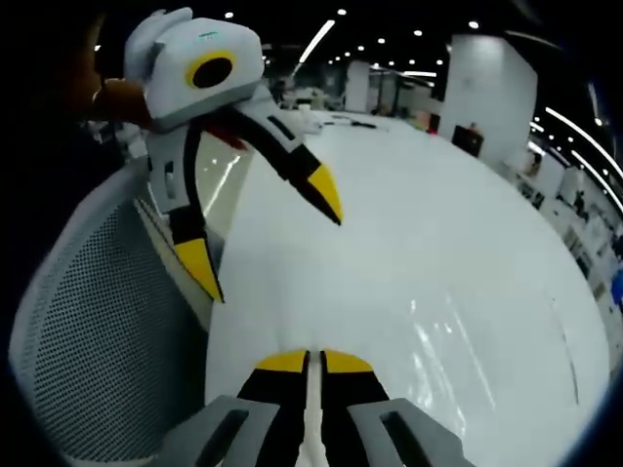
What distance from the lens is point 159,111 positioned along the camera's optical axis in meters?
0.08

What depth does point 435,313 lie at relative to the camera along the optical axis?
0.20 m

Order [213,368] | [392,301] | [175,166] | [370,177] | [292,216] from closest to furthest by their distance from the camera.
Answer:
[175,166], [213,368], [392,301], [292,216], [370,177]

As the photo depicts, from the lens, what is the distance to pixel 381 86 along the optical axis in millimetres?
4042

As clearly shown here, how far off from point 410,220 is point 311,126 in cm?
57.7

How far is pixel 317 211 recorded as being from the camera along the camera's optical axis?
1.090ft

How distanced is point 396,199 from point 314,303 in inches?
10.92

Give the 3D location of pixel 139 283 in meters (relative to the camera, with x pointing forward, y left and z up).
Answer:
(0.141, 0.164, -0.043)

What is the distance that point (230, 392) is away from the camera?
0.13 m

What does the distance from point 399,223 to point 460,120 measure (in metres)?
2.95

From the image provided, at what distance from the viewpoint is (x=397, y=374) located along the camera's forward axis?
0.478 feet

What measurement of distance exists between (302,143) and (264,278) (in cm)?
15.2

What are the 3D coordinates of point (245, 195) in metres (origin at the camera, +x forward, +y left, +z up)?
(0.366, 0.121, 0.072)

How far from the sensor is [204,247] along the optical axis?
0.12m

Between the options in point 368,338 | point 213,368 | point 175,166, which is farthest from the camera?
point 368,338

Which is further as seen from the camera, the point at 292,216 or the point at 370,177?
the point at 370,177

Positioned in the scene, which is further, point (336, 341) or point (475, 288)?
point (475, 288)

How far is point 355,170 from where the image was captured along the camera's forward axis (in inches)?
18.66

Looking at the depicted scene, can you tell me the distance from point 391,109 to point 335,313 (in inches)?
221.18

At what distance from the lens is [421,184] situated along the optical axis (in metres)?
0.45

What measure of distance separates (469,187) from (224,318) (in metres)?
0.69

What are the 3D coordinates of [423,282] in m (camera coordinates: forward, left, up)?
(0.229, -0.142, -0.060)

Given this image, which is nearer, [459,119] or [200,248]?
[200,248]
